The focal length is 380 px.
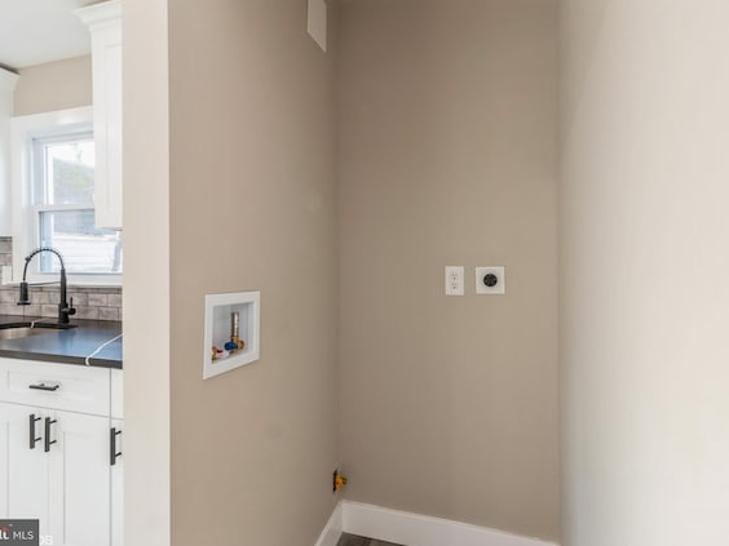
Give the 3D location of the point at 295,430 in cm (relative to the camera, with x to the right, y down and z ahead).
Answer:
(-27, 61, 148)

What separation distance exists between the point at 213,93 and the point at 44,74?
7.31 ft

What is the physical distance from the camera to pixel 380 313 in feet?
6.06

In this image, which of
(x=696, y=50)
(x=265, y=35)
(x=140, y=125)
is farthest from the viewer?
(x=265, y=35)

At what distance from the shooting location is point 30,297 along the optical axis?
2470 millimetres

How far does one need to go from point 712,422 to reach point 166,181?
3.37 ft

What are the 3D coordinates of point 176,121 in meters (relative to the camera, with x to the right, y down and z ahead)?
(-0.44, -0.35, 0.89)

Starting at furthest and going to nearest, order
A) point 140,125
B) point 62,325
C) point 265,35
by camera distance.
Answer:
1. point 62,325
2. point 265,35
3. point 140,125

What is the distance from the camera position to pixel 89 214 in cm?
231

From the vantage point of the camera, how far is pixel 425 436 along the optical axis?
178 centimetres

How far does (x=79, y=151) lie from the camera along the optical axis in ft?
7.64

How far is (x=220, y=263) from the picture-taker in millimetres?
1039

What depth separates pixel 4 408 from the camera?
60.9 inches

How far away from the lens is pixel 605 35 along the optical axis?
86 cm

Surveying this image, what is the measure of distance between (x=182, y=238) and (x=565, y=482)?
62.3 inches

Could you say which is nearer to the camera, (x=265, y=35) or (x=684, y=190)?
(x=684, y=190)

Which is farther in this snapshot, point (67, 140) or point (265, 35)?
point (67, 140)

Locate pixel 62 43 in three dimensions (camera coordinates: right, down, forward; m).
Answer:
(-1.72, -1.31, 2.19)

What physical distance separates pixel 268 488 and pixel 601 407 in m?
1.05

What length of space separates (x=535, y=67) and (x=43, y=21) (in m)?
2.47

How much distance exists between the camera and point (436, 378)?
5.79 feet

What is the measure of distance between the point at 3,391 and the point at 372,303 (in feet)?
5.16

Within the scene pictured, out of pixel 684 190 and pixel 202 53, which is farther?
pixel 202 53
